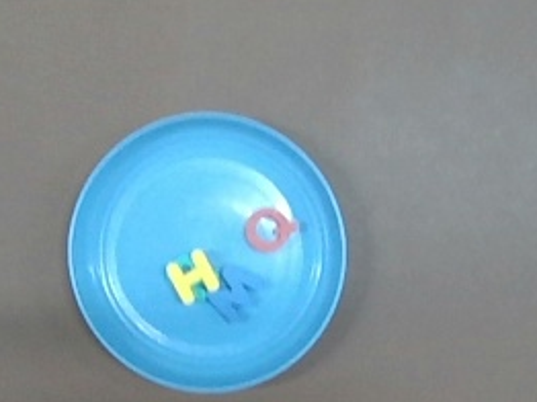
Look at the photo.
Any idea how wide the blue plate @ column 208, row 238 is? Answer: 19.7 cm, roughly.
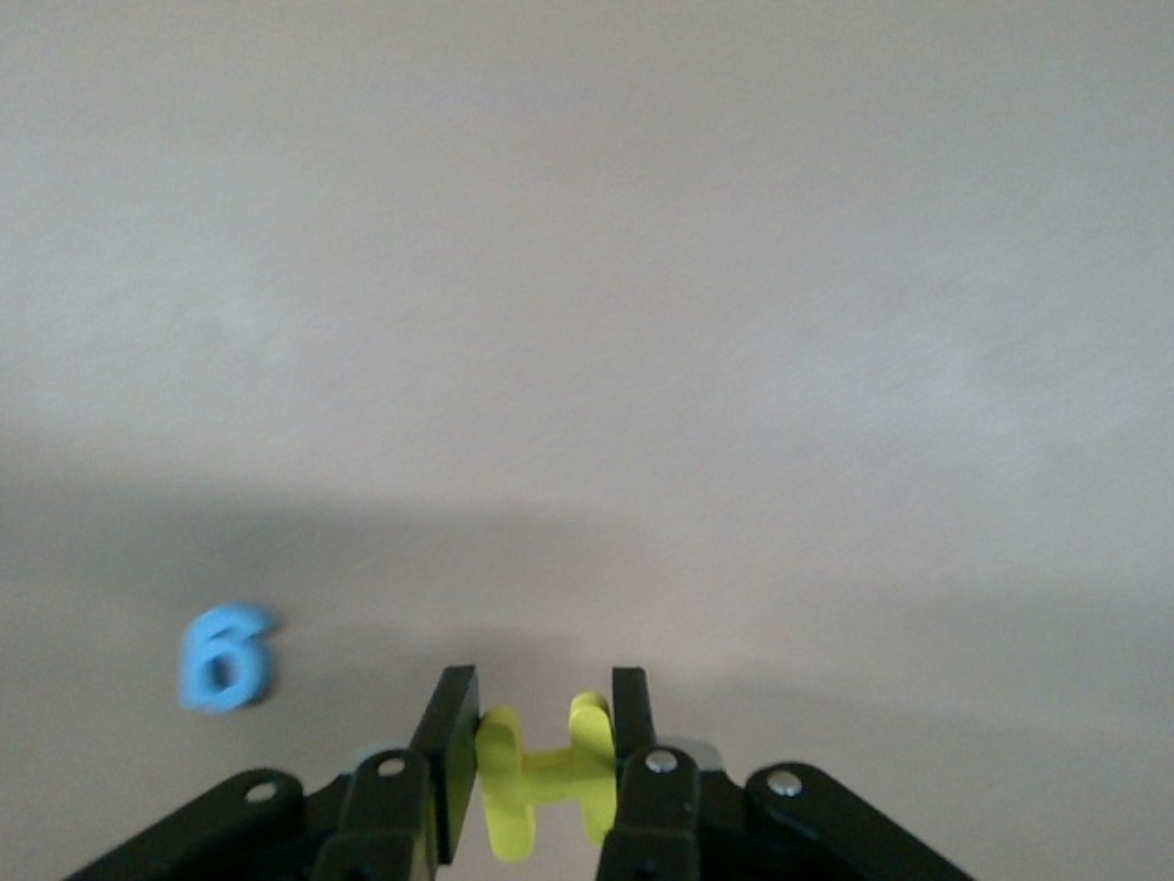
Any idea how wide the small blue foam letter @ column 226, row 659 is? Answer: 2.6 cm, roughly.
